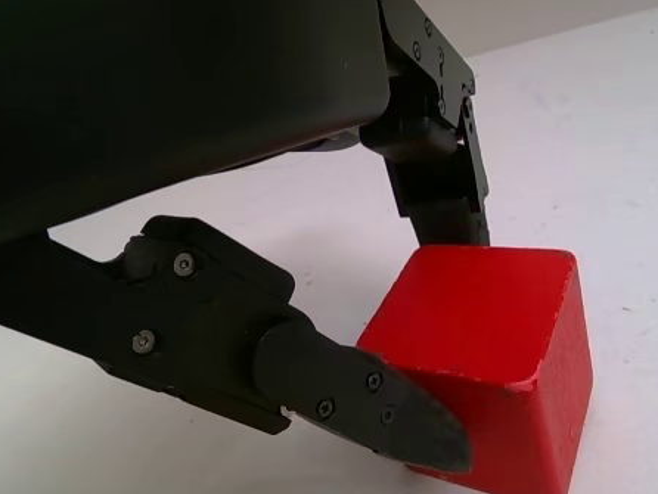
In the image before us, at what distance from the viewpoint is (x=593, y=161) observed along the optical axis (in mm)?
278

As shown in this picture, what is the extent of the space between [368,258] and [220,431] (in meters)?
0.106

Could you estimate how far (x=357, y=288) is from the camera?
25.9 centimetres

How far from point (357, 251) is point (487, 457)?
152mm

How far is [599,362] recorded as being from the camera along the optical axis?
7.11 inches

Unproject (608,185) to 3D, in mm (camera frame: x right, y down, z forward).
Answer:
(126, -28, 258)

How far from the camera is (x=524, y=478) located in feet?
0.460

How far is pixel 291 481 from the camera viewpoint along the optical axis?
18.0 cm

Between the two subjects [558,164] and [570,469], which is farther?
[558,164]

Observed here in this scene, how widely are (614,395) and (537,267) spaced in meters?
0.060

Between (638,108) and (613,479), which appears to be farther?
(638,108)

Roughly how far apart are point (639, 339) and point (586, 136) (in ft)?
0.496

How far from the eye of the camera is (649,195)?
0.799ft

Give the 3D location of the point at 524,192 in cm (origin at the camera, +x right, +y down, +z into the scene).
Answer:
(9.3, -2.6, 27.3)

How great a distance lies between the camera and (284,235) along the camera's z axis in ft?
1.053

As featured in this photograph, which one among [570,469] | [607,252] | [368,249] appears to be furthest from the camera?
[368,249]

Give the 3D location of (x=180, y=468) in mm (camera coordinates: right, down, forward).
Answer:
(-51, 76, 200)

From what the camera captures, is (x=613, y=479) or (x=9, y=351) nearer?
(x=613, y=479)

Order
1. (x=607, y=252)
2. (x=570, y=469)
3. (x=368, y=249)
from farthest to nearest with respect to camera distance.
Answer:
(x=368, y=249)
(x=607, y=252)
(x=570, y=469)

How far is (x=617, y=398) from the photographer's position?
0.168m

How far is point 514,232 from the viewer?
0.252 m

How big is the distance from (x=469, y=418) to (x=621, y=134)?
222 millimetres

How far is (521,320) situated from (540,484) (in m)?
0.044
